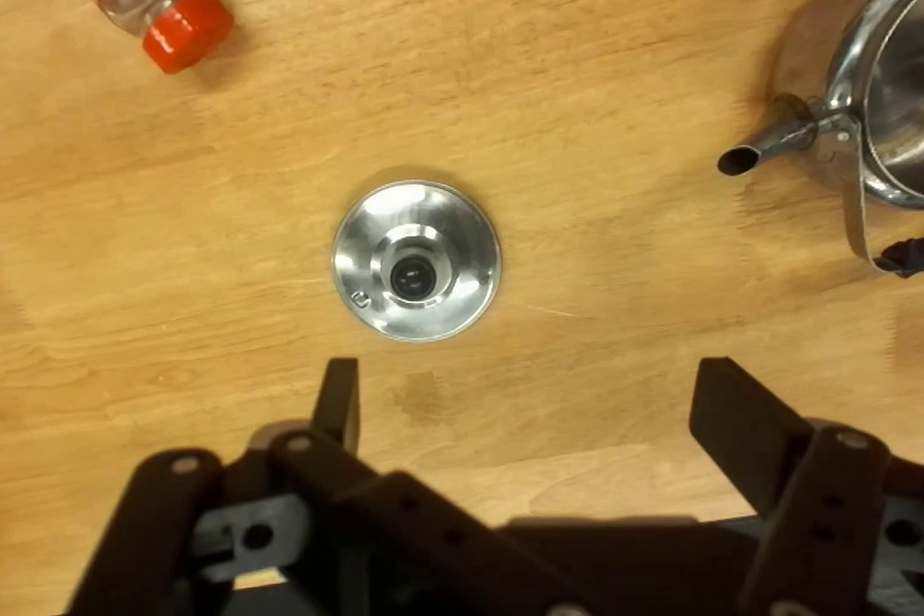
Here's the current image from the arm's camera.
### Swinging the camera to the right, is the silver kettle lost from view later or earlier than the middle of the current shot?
later

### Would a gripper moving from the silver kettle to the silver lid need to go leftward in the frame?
yes

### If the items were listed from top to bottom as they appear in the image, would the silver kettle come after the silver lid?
no

